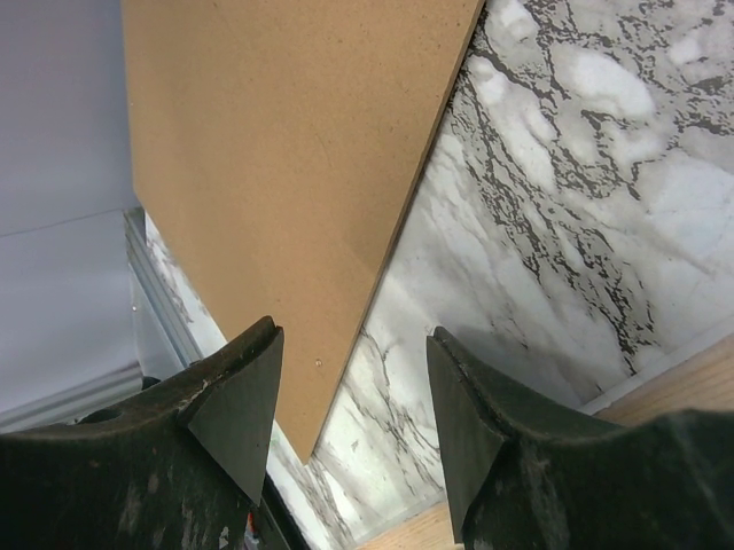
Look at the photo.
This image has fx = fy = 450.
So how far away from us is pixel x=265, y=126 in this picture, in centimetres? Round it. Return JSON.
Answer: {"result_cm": 21}
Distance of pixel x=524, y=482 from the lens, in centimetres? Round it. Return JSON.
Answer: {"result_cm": 6}
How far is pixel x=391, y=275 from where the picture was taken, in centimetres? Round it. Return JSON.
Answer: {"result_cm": 17}
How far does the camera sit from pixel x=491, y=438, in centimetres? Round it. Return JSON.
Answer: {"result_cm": 7}
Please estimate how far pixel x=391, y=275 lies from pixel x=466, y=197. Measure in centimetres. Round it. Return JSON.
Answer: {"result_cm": 5}
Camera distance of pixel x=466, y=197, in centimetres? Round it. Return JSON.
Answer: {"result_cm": 13}
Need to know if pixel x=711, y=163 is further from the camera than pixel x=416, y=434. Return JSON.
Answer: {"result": false}
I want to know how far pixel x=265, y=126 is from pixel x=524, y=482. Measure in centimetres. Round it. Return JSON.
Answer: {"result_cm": 19}
